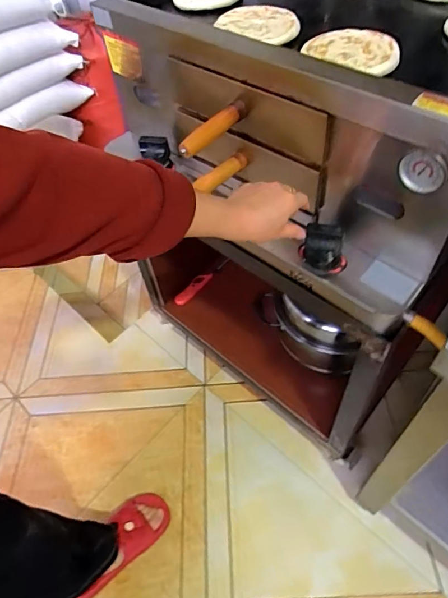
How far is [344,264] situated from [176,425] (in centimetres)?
74.2

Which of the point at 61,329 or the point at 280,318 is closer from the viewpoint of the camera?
the point at 280,318

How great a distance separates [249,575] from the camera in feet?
3.260

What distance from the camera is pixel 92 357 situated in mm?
1335

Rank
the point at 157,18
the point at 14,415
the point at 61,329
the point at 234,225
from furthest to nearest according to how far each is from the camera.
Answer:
the point at 61,329
the point at 14,415
the point at 157,18
the point at 234,225

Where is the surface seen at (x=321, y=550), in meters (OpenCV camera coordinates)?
(0.215, 0.549, 1.006)

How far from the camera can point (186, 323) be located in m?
1.244

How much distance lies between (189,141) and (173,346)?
84.2 centimetres

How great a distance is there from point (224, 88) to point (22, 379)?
105.7 centimetres

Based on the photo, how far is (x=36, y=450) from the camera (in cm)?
117.5

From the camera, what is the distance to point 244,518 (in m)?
1.054

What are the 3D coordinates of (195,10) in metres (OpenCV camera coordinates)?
(-0.050, -0.499, 0.705)

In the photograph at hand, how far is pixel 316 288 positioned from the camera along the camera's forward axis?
0.651 m

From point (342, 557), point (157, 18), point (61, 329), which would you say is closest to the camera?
point (157, 18)

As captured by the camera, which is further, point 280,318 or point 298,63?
point 280,318

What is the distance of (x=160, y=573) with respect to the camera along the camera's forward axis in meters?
1.015

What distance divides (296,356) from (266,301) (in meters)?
0.159

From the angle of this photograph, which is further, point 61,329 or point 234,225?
point 61,329

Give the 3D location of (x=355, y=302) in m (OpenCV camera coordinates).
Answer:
(0.189, 0.004, 0.621)

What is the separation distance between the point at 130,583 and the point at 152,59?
1075mm

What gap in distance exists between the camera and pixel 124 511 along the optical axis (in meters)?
1.029

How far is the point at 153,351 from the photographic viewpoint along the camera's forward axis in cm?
132.6

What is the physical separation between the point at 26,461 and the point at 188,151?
0.973m
